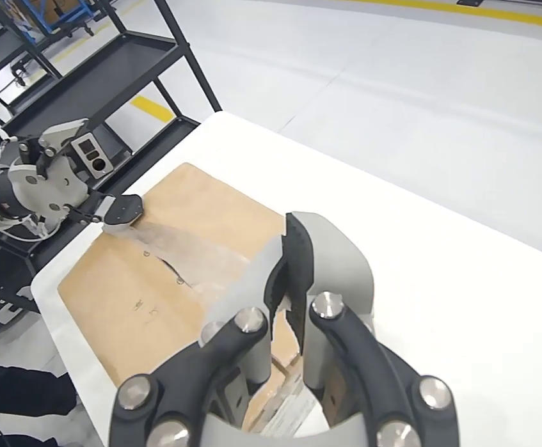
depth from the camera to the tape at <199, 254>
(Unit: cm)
It's 35.1 centimeters away.
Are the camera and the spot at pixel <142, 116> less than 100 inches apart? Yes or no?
yes
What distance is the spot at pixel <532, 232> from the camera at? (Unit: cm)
I'd estimate 92.3 centimeters.
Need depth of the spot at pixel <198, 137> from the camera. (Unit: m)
0.755 meters from the camera.
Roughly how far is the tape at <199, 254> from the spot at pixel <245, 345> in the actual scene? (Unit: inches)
roughly 11.1 inches
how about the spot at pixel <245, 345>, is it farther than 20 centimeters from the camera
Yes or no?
no
